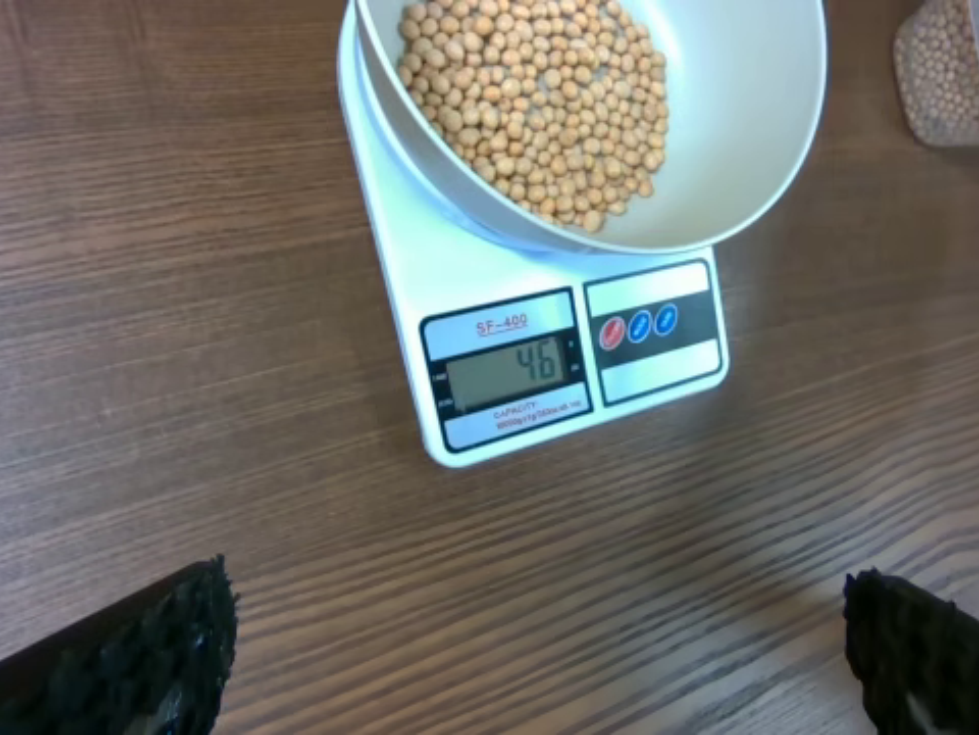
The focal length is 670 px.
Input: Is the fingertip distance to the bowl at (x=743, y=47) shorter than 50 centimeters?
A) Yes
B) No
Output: A) Yes
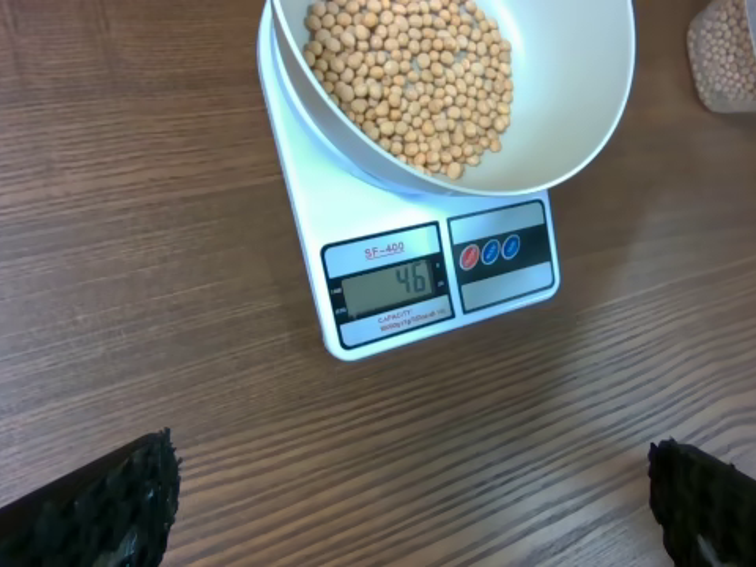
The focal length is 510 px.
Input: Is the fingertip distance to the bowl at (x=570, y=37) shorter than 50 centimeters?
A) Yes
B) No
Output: A) Yes
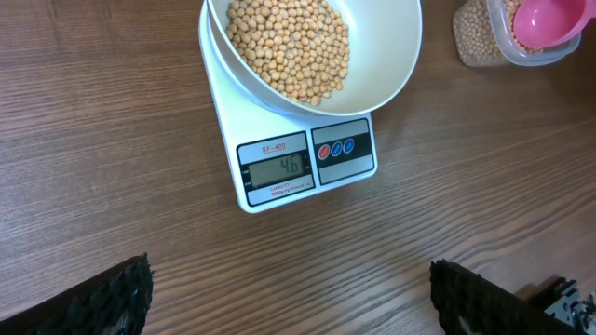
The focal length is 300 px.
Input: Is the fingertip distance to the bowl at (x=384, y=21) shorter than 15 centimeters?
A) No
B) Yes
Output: A) No
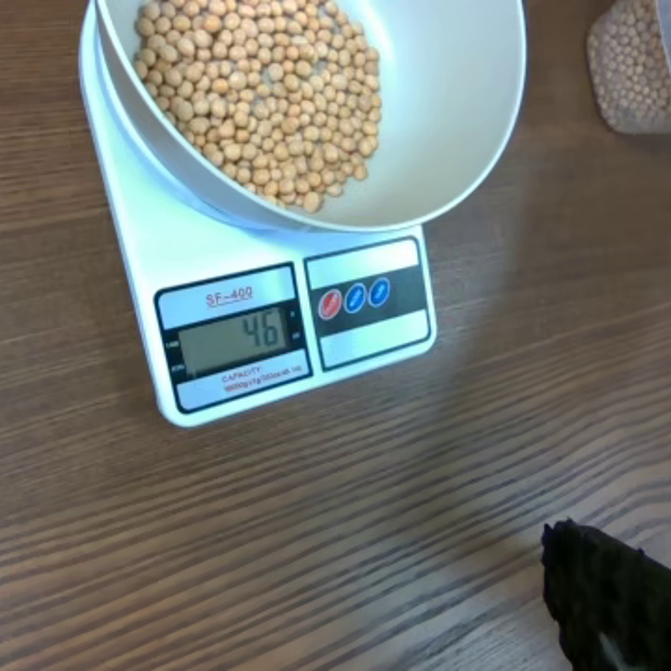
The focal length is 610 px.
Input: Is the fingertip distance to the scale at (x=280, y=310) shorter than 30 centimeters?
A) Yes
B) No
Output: A) Yes
